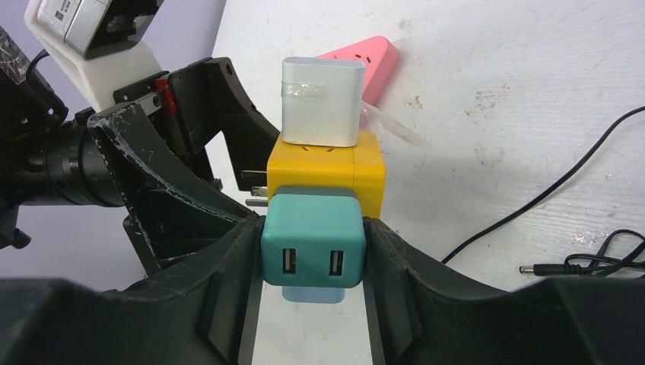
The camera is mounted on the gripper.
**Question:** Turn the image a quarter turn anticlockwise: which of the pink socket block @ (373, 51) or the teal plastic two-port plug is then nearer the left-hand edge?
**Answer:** The pink socket block.

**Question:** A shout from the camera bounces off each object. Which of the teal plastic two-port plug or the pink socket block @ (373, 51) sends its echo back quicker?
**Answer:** The teal plastic two-port plug.

